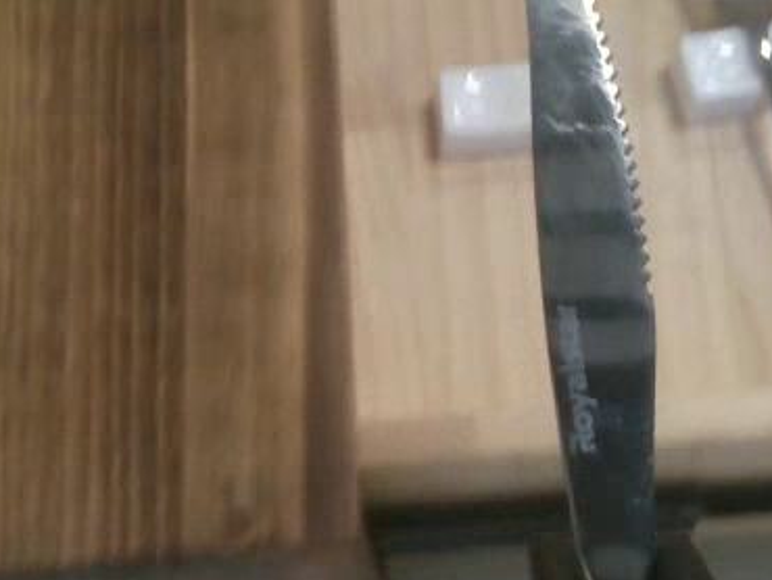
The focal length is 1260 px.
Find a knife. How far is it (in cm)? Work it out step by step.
Pixel: (591, 243)
Endpoints: (543, 281), (645, 271)
Size in the image = √((645 − 543)² + (281 − 271)²) = 102 px
True size ≈ 1.3 cm
Distance = focal length × true size / size in the image = 1260 × 1.3 / 102 = 16.1 cm
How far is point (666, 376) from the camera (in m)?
0.488
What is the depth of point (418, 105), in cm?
53.5
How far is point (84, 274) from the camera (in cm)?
38.4
